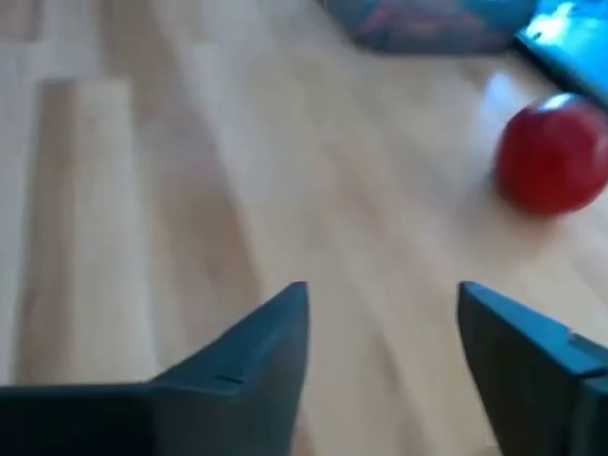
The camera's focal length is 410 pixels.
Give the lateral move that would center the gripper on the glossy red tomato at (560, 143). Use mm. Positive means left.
-106
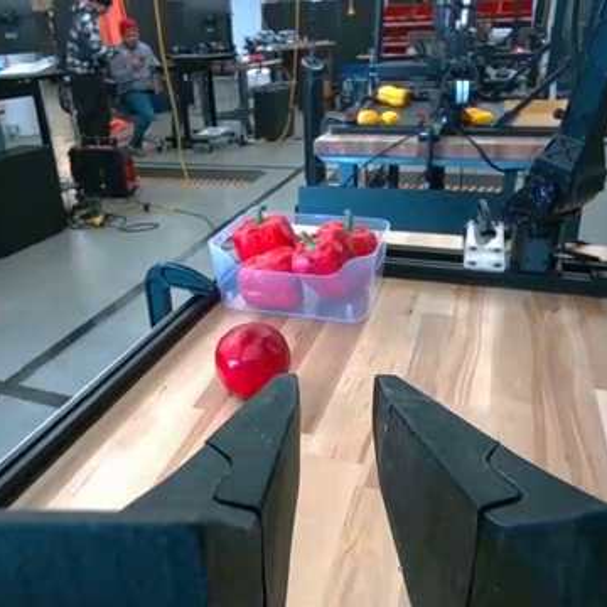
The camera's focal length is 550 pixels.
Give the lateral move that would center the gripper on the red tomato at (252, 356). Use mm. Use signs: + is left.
+45
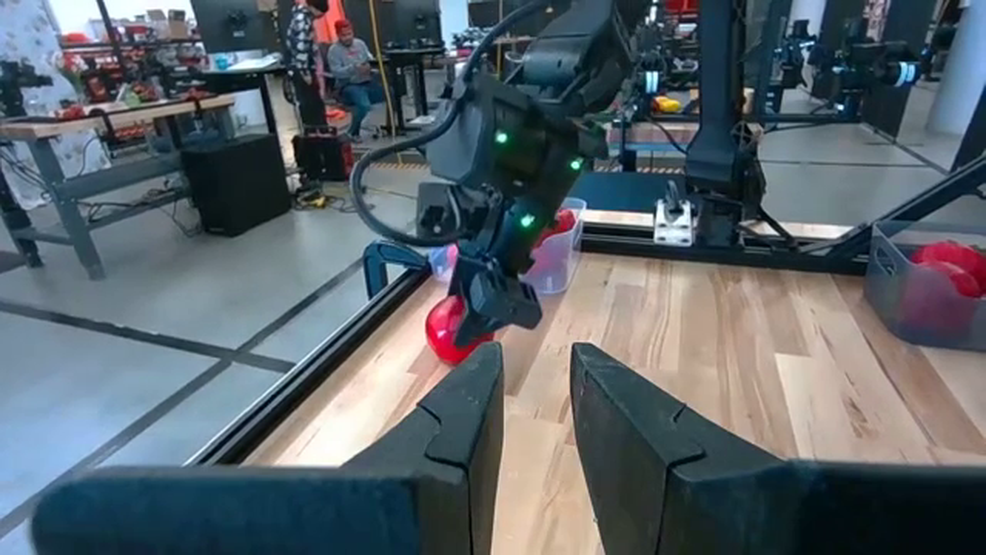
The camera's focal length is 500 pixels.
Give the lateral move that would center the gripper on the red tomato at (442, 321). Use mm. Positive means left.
+62
